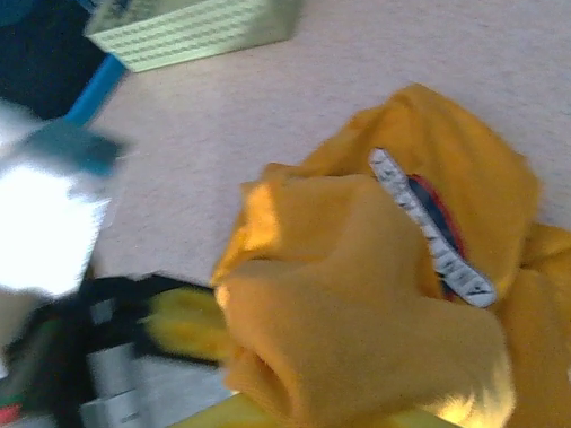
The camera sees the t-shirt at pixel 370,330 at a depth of 89 mm.
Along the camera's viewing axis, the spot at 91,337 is 148 mm out.
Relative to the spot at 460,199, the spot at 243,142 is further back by 207 mm.
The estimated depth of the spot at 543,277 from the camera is 280 mm.
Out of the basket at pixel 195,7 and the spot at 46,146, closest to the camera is the spot at 46,146.
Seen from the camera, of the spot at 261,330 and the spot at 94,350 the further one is the spot at 94,350.
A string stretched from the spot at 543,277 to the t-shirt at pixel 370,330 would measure 245 mm.
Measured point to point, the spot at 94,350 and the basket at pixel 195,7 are 487 mm apart.
